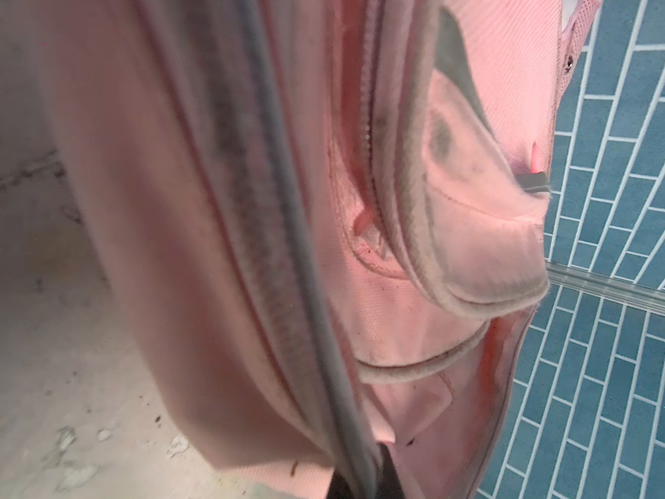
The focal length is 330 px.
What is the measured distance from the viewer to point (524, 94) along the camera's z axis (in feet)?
0.454

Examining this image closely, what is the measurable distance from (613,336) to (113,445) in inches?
34.22

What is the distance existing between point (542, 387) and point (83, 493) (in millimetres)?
791

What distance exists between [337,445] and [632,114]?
0.583 metres

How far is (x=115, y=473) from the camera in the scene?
10.9cm

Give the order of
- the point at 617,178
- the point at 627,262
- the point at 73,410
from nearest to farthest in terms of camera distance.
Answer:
the point at 73,410
the point at 617,178
the point at 627,262

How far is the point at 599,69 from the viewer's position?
41.6cm

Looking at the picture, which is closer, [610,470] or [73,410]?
[73,410]

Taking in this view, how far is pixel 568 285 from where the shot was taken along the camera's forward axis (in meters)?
0.741

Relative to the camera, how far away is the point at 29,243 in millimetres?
82

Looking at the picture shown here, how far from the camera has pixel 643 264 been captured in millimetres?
607

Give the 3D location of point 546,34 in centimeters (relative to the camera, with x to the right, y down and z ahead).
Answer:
(9.1, -8.5, 13.7)

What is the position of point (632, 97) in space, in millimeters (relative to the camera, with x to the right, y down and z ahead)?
(398, -187, 415)

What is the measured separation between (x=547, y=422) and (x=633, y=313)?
0.961 ft

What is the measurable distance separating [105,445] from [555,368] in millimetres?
807

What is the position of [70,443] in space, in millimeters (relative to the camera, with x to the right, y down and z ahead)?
(-72, 50, 97)

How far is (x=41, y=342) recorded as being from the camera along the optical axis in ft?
0.286

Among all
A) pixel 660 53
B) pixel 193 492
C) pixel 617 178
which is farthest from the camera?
pixel 617 178

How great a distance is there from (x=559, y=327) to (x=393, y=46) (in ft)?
2.740

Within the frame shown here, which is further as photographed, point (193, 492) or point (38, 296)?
point (193, 492)

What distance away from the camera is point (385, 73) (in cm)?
7.2

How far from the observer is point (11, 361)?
84mm

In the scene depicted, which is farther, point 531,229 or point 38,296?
point 531,229
